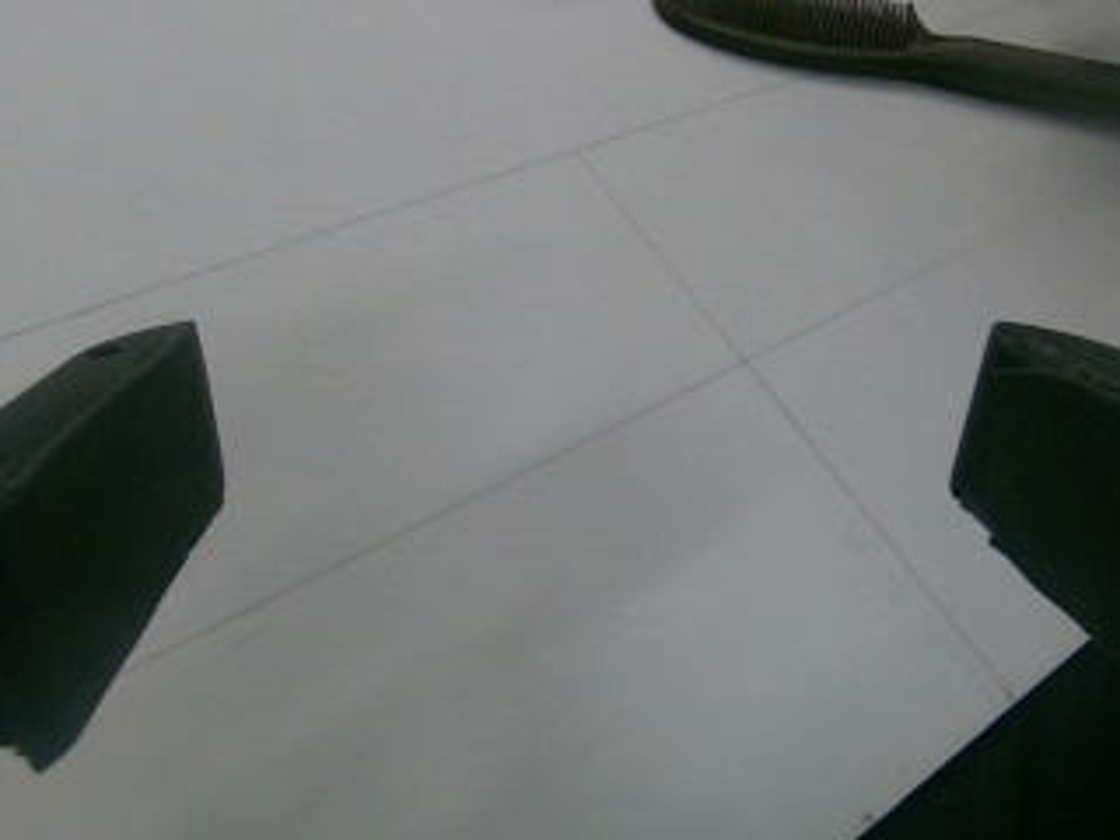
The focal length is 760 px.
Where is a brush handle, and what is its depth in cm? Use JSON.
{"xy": [995, 71], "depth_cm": 29.0}
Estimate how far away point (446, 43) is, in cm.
26.9
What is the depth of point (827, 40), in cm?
29.3
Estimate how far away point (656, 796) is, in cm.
16.1
